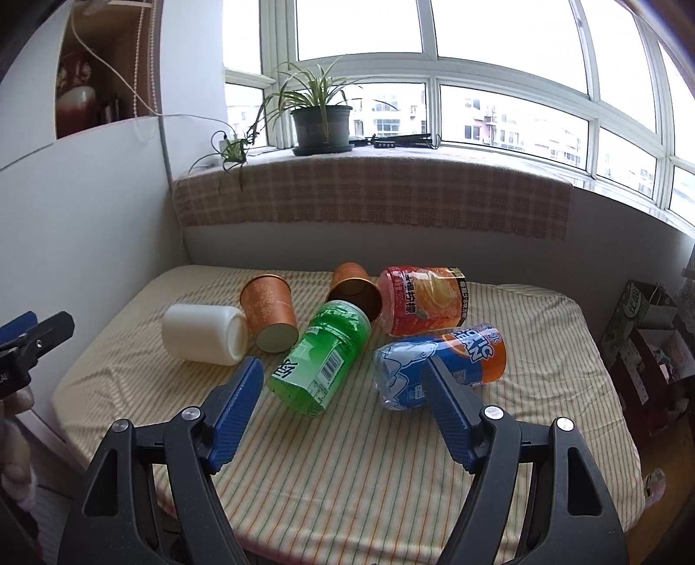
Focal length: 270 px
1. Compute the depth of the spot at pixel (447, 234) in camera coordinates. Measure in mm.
It's about 483 mm away.
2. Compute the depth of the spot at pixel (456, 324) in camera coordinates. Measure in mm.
It's about 302 mm away.
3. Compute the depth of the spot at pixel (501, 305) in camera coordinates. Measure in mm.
It's about 351 mm away.
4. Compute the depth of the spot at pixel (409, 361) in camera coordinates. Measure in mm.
It's about 214 mm away.
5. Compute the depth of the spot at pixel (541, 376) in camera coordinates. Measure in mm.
It's about 239 mm away.
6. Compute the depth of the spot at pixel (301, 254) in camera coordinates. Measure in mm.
It's about 581 mm away.
